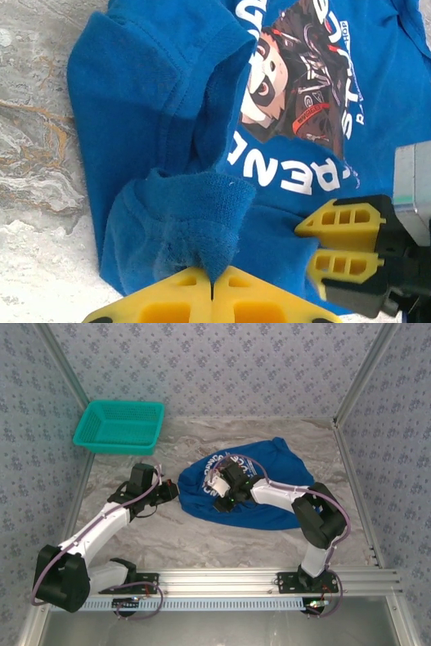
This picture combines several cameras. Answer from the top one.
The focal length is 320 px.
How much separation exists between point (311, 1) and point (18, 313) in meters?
0.34

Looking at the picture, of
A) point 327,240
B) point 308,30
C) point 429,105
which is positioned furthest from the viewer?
point 429,105

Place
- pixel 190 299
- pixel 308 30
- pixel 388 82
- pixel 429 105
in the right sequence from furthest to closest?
pixel 429 105 > pixel 388 82 > pixel 308 30 > pixel 190 299

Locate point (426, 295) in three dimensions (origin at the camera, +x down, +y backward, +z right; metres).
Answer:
(0.072, -0.173, 0.114)

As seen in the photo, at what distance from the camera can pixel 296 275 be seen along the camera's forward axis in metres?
0.19

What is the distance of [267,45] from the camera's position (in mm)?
268

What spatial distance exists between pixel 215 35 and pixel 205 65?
0.02m

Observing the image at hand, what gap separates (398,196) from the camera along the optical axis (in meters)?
0.15

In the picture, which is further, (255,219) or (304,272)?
(255,219)

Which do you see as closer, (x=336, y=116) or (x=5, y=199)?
(x=5, y=199)

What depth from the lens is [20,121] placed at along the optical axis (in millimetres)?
175

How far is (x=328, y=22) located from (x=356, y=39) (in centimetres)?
6.3

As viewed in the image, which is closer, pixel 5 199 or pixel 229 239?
pixel 229 239

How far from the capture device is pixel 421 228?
152 millimetres

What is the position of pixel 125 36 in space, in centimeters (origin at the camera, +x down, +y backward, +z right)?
(-6.5, -16.7, -4.7)

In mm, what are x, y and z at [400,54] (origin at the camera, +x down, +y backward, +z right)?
(-142, -434, 247)

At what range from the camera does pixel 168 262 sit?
0.10 metres

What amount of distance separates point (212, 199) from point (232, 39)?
136 mm

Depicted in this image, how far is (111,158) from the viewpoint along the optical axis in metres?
0.18

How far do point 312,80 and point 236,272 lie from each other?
0.25m

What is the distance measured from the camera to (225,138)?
0.20m

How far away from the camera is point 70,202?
0.18m

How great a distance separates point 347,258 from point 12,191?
204mm
